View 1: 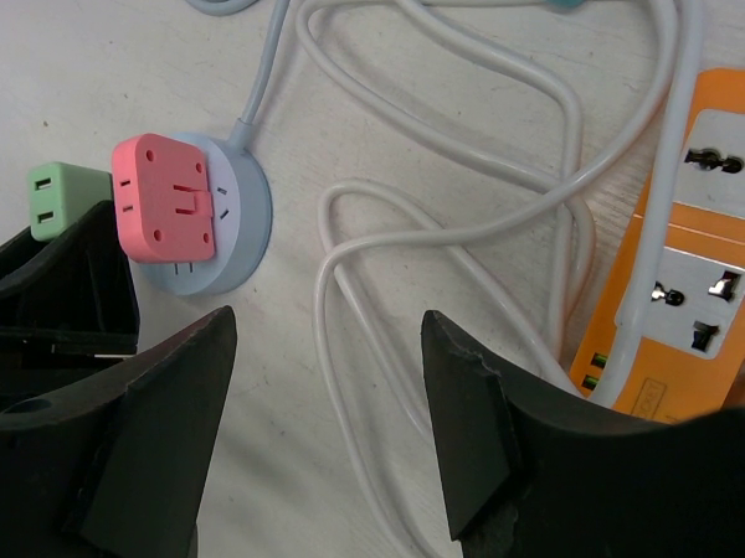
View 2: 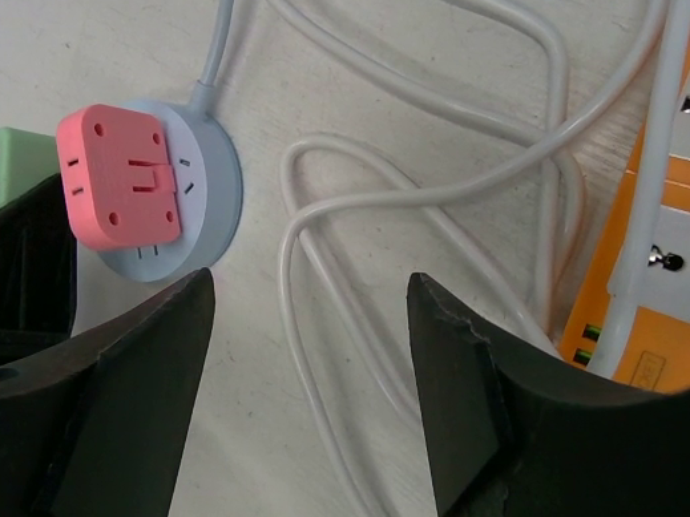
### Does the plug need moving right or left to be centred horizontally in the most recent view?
right

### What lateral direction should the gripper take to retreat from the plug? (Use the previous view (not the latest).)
right

